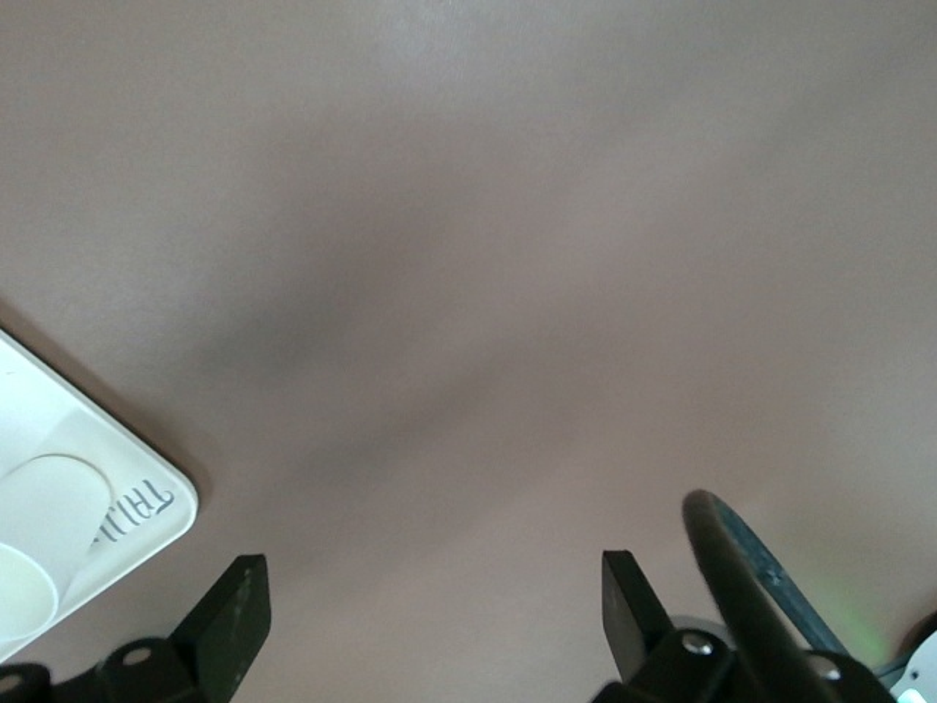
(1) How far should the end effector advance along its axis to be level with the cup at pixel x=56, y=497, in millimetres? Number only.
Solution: 160
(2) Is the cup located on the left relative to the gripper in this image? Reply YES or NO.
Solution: YES
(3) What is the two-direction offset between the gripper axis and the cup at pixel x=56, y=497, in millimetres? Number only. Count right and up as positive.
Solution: (-229, -42)
